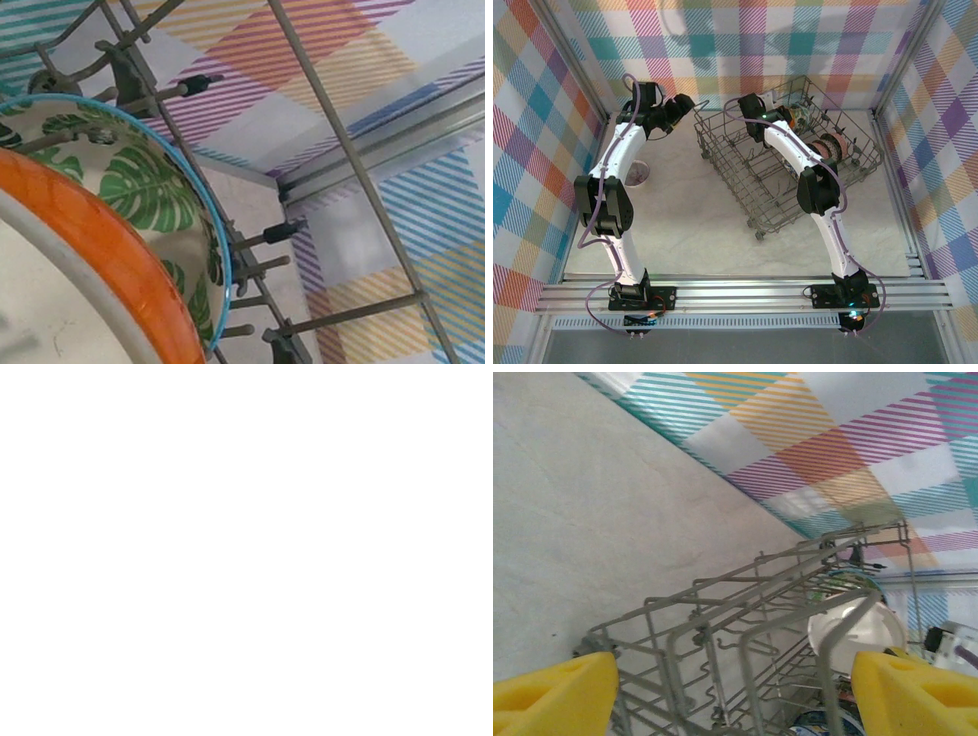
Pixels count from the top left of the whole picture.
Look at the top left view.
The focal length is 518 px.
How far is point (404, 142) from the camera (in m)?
0.501
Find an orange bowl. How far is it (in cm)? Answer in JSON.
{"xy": [155, 306], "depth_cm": 7.5}
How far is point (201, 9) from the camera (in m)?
0.309
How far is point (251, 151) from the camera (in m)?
0.509
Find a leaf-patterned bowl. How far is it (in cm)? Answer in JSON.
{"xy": [149, 188], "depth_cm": 21.8}
